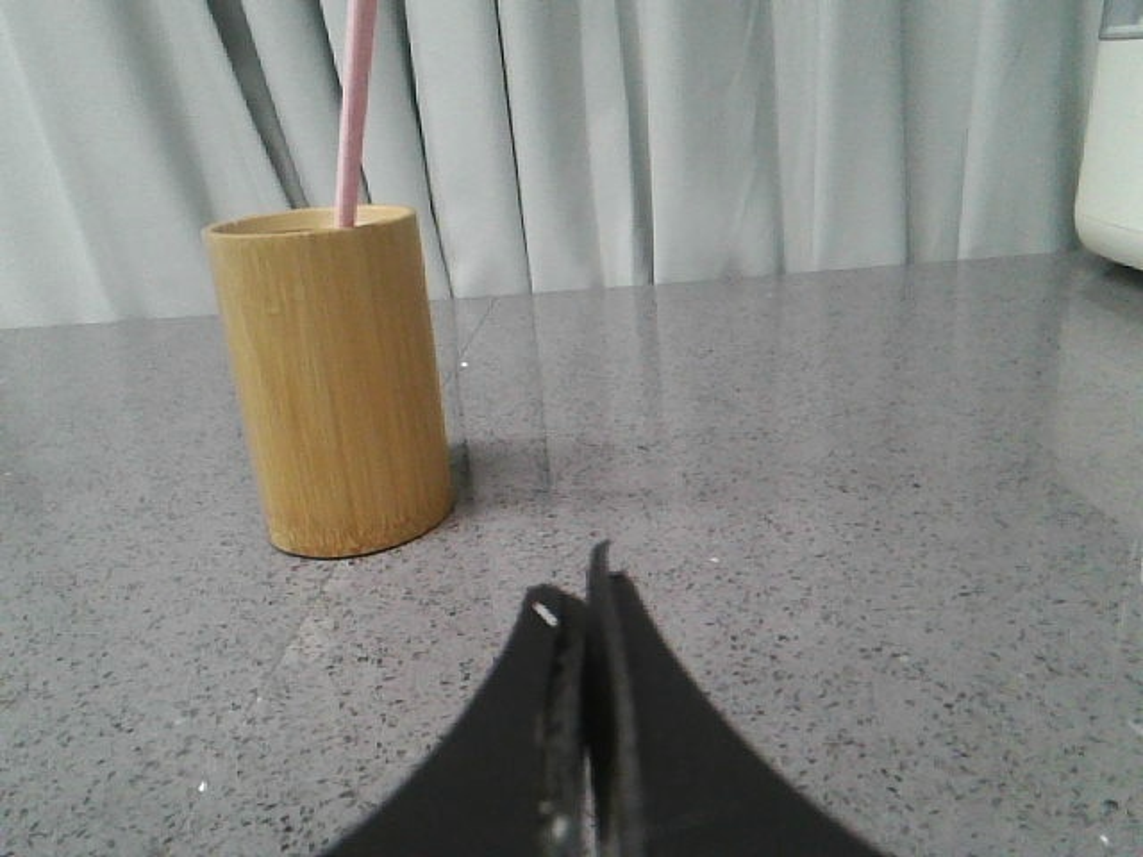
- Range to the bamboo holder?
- 32 cm
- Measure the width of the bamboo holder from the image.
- 8 cm
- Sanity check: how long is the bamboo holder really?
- 15 cm
